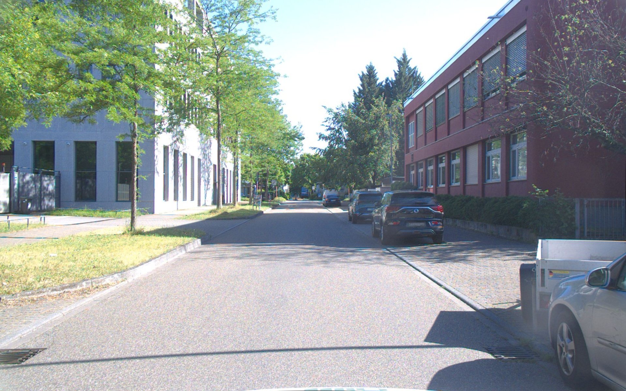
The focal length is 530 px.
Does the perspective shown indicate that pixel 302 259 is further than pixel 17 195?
No

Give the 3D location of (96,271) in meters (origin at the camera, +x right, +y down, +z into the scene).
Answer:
(-3.98, 1.35, 9.43)

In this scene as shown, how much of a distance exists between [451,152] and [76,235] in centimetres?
2113

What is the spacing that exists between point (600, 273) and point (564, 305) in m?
0.94

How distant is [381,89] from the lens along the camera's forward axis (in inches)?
2481

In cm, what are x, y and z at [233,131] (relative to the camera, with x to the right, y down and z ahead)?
(-583, -404, 3652)

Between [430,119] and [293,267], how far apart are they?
27.1 meters

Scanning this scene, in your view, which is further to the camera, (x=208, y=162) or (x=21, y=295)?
(x=208, y=162)

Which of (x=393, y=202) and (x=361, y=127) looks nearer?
(x=393, y=202)

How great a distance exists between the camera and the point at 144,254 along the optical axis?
466 inches

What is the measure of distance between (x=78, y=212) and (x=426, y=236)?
22.2 m

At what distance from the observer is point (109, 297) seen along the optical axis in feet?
26.3

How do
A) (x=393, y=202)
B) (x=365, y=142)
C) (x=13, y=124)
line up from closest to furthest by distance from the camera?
1. (x=393, y=202)
2. (x=13, y=124)
3. (x=365, y=142)

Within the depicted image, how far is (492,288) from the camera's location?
8.61m

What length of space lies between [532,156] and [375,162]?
43137 millimetres

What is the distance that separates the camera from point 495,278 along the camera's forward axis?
9.55m

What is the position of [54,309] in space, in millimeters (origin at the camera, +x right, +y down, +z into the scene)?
(-3571, 1511, 7142)

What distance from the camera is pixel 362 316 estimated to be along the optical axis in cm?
668

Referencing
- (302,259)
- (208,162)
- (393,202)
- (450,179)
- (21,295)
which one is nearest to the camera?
(21,295)

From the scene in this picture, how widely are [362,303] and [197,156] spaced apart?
42859mm

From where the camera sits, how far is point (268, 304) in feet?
23.7

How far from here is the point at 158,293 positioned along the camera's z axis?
827 cm

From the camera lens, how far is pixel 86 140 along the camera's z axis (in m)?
34.6
